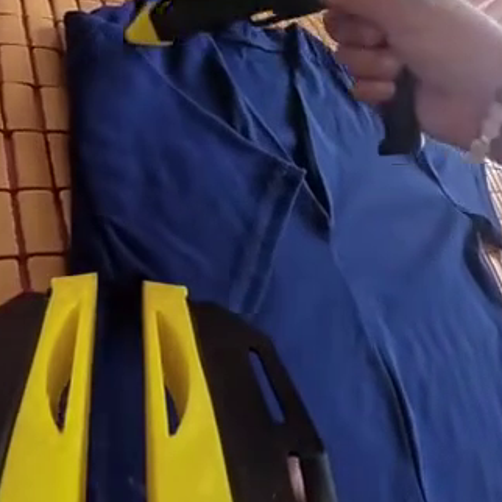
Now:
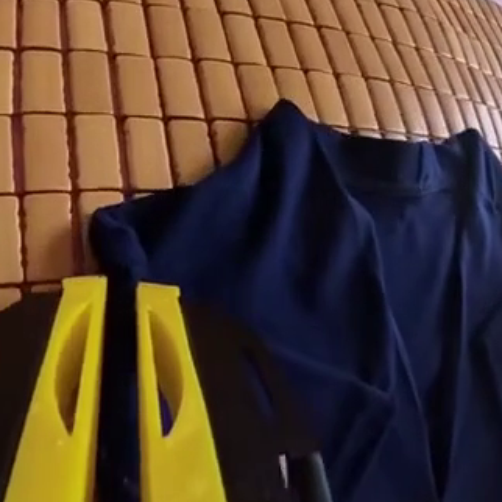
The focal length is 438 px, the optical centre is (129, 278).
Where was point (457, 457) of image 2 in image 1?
[333, 196]
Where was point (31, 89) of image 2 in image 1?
out of view
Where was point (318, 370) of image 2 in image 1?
[188, 105]
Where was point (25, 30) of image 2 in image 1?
out of view
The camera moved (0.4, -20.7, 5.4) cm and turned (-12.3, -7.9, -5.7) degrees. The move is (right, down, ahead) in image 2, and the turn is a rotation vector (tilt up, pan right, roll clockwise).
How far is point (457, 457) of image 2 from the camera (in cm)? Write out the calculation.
In image 1: (333, 196)
Lens distortion: too large to triangulate
Estimated depth ~ 20.1 cm
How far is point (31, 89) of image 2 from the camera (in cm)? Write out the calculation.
In image 1: out of view, so can't triangulate
Estimated depth ~ 18.7 cm
